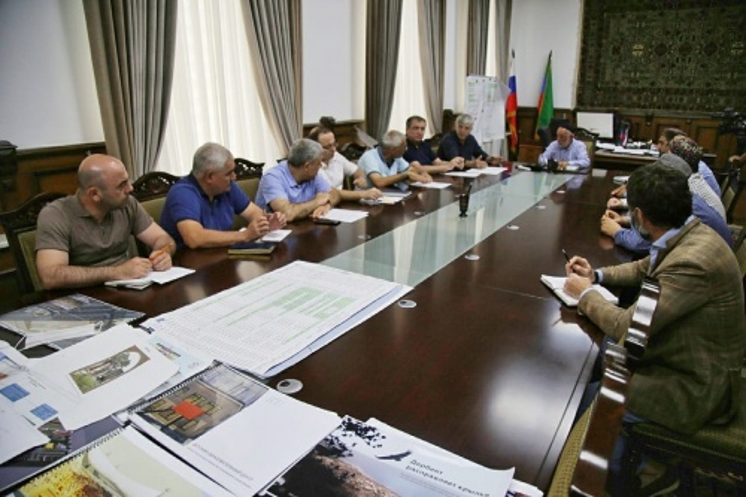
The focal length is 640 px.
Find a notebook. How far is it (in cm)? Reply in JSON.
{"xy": [566, 297], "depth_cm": 184.1}
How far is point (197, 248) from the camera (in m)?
2.340
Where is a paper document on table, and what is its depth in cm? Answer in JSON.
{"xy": [273, 315], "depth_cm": 168.9}
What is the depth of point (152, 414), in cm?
127.4
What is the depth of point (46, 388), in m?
1.340
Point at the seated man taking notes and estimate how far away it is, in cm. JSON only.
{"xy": [681, 312], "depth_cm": 163.4}
